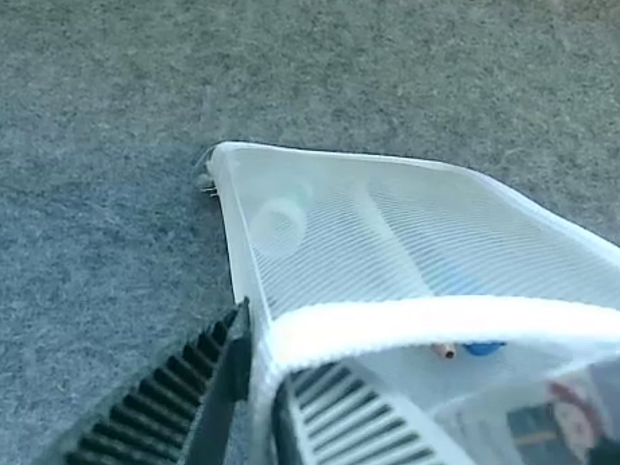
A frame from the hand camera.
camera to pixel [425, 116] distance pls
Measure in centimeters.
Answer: 32.8
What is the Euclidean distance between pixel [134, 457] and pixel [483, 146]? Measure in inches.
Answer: 10.8
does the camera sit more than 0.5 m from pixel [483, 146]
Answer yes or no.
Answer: No
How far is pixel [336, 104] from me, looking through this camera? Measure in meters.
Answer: 0.323
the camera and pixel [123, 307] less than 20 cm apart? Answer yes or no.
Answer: No
